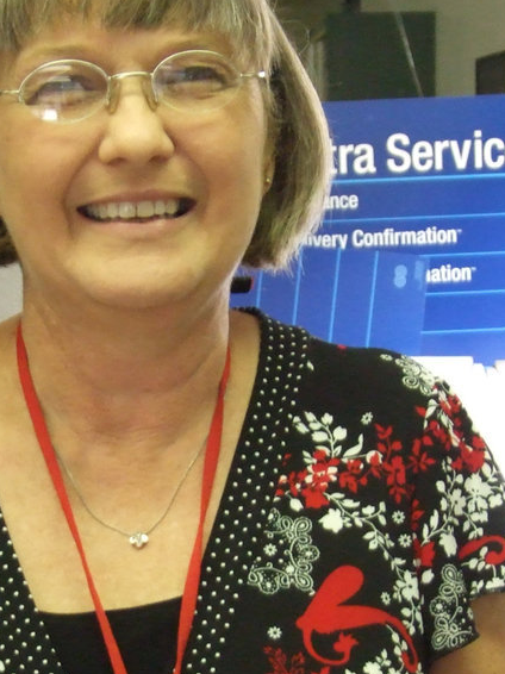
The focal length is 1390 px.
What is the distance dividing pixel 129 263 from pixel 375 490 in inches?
10.0

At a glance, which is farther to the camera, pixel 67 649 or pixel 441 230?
pixel 441 230

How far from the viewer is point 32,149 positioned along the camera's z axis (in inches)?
40.9

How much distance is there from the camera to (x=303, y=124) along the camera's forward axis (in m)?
1.24

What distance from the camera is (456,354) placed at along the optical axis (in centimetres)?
191

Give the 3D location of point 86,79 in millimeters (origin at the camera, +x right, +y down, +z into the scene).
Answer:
(-123, -189, 1042)

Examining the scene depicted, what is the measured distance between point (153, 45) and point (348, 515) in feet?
1.24

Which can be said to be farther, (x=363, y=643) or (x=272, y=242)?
(x=272, y=242)

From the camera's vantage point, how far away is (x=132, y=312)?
105 cm

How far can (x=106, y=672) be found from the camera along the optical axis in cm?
97

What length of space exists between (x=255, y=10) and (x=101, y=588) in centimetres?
47

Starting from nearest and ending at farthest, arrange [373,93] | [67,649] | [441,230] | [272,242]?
[67,649] → [272,242] → [441,230] → [373,93]

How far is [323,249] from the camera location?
73.7 inches

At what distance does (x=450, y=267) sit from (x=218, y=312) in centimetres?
82

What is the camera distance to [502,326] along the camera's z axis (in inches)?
75.0

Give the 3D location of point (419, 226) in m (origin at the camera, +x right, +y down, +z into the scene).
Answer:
(0.22, -0.14, 1.90)

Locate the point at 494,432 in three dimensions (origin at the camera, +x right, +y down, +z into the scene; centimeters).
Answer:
(29, 12, 170)

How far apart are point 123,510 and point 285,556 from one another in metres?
0.13

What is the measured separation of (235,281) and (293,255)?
7.8 inches

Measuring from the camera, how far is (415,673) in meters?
1.01

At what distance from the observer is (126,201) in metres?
1.04

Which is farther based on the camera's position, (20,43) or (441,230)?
(441,230)

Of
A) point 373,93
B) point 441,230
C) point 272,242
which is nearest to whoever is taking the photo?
point 272,242
